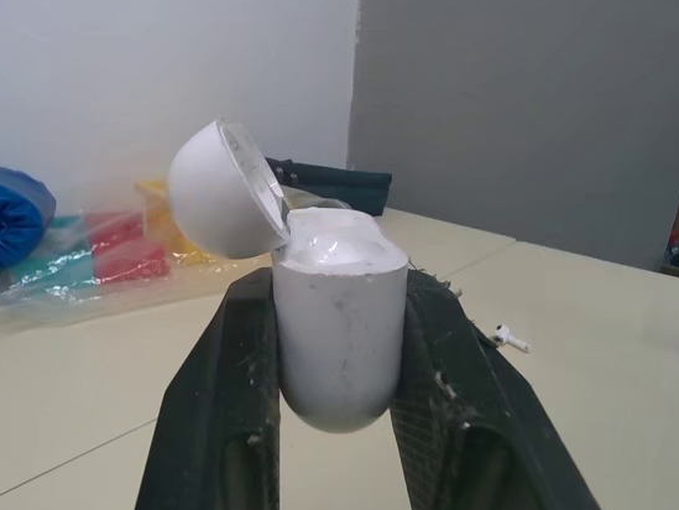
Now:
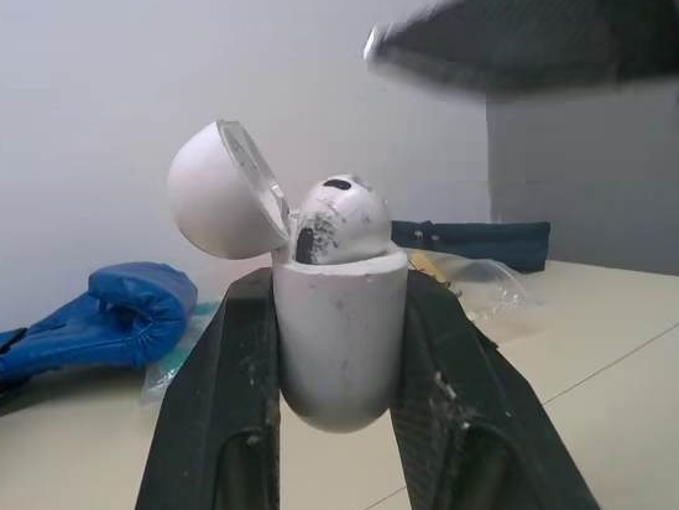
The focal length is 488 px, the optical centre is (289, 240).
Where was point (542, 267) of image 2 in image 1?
[380, 213]
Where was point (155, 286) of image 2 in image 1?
[11, 191]
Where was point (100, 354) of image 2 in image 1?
out of view
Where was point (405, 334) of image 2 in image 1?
on the gripper
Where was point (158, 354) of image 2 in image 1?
[11, 261]
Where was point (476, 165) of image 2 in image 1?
[339, 113]
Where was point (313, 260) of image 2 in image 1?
moved
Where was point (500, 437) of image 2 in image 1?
on the gripper
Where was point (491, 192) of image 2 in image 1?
[349, 141]
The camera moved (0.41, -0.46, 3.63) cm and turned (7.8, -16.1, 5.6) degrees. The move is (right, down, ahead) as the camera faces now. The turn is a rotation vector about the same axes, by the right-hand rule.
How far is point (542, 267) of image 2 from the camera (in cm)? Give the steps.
Match in image 1: (380, 213)
Lens distortion: small
Corrected for the turn = (380, 213) rotated by (-7.8, 16.1, -5.6) degrees = (534, 264)
Parallax in x = 534 - 542 = -8 px, too small to triangulate
Depth by eye: about 69.5 cm
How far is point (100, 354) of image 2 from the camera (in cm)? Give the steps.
Match in image 1: out of view, so can't triangulate
Depth by eye: about 42.5 cm
